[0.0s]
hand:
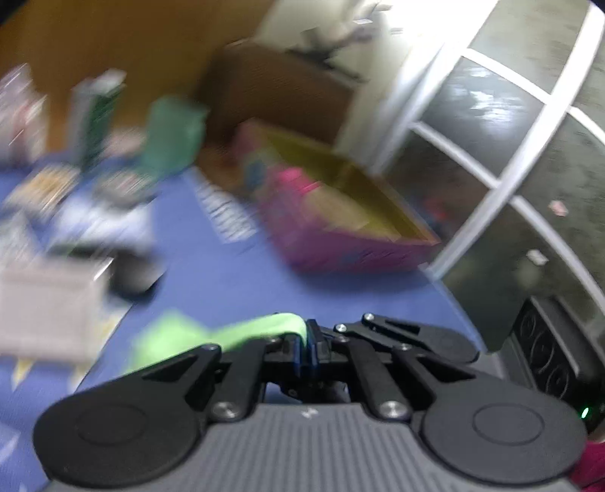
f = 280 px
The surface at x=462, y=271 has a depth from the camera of 572 mm.
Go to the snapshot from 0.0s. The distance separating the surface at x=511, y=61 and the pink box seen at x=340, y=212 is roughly 633 mm.
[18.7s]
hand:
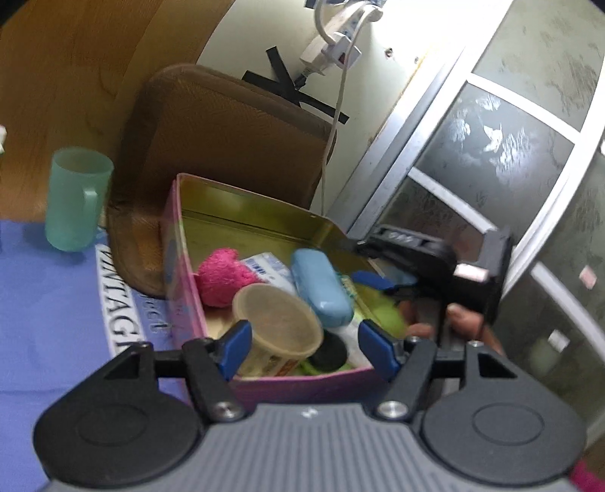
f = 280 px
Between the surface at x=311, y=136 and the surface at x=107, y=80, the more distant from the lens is the surface at x=311, y=136.
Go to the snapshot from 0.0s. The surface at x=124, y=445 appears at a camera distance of 41 mm.
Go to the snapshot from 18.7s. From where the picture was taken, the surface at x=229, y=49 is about 289 mm away.
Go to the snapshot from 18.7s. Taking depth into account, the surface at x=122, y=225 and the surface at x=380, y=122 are 521 mm apart.
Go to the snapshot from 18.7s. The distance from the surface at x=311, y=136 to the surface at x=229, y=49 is 197 mm.
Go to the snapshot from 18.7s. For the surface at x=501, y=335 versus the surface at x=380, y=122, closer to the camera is the surface at x=501, y=335.
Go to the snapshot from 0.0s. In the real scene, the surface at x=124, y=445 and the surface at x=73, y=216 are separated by 237 mm, point to point.
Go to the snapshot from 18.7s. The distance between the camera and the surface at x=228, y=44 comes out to 282 mm.
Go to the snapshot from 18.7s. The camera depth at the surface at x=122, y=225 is 301 mm.
